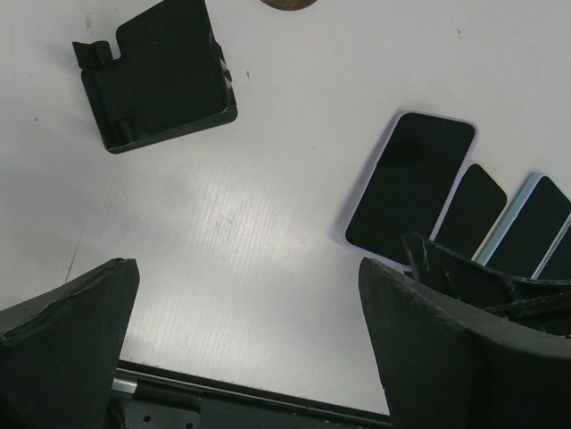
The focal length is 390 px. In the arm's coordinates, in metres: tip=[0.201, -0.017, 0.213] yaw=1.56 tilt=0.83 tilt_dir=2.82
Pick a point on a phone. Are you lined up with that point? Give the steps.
Phone: at (416, 174)
Spot straight below the gripper: (178, 219)
Offset right in the picture ~ 0.232 m
Offset up in the picture ~ 0.040 m
Picture right, in the arm's axes = (cos(yaw), sin(yaw)) = (cos(1.56), sin(1.56)) = (0.011, 1.000)
Picture up, in the arm's axes = (-sin(yaw), cos(yaw)) = (-1.000, 0.011)
Move = offset right * picture right + offset up * picture up = 0.232 * (0.011, 1.000) + 0.040 * (-1.000, 0.011) = (-0.037, 0.232) m
New position = tip + move = (0.201, -0.017) + (-0.037, 0.232) = (0.164, 0.215) m
Length of the move = sqrt((-0.037)**2 + 0.232**2) = 0.235 m
Lined up (within 0.02 m)? 0.235 >= 0.02, so no
